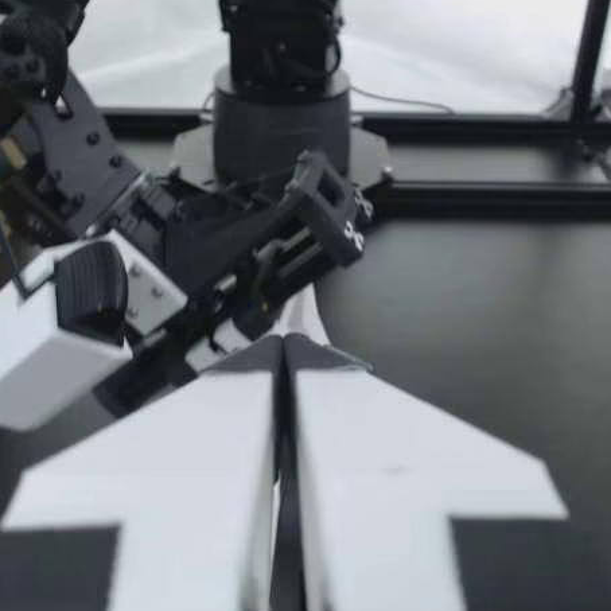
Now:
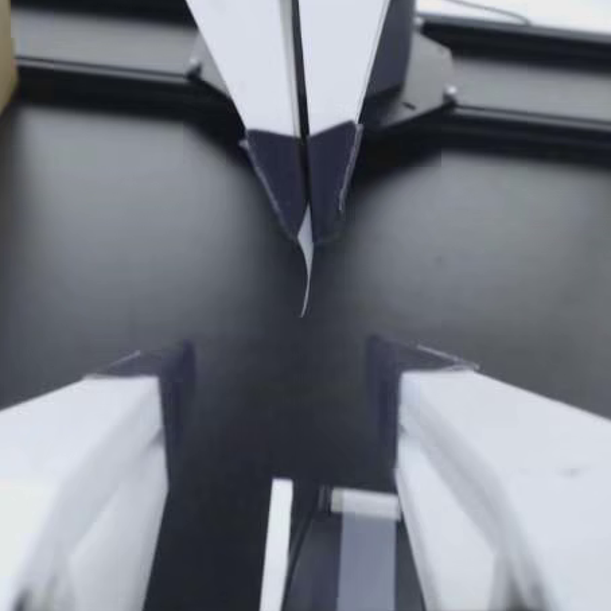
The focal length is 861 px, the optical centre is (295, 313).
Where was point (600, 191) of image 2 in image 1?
[522, 238]
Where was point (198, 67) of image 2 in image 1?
[177, 170]
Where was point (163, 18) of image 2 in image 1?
[146, 136]
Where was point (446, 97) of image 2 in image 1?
[383, 175]
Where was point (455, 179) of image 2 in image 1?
[400, 240]
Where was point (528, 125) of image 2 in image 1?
[457, 192]
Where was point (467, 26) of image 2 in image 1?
[401, 118]
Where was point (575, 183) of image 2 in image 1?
[500, 234]
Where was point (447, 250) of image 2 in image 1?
[397, 295]
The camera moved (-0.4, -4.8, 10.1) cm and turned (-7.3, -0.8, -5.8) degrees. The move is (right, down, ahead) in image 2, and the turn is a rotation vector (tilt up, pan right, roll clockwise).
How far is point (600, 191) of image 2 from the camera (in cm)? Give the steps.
In image 1: (522, 238)
Lens distortion: small
With the camera's turn undone = (522, 238) rotated by (7.3, 0.8, 5.8) degrees = (551, 150)
Disparity in x = 551 − 600 = -49 px
Pixels from centre = 551 − 295 = 256 px
Depth = (focal length × move right − pixels from centre × move ahead) ÷ disparity = (861 × (-0.4) − 256 × 10.1) ÷ (-49) = (-344.4 − 2585.6) ÷ (-49) = -2930 ÷ (-49) = 59.8 cm
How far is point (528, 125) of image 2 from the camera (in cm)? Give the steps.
In image 1: (457, 192)
Lens distortion: small
With the camera's turn undone = (457, 192) rotated by (7.3, 0.8, 5.8) degrees = (491, 95)
Disparity in x = 491 − 528 = -37 px
Pixels from centre = 491 − 295 = 196 px
Depth = (focal length × move right − pixels from centre × move ahead) ÷ disparity = (861 × (-0.4) − 196 × 10.1) ÷ (-37) = (-344.4 − 1979.6) ÷ (-37) = -2324 ÷ (-37) = 62.8 cm
